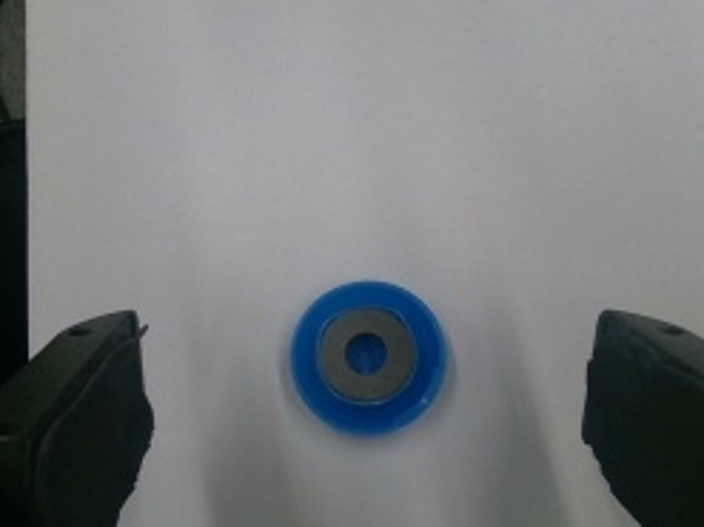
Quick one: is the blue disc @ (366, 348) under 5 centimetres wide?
Yes.

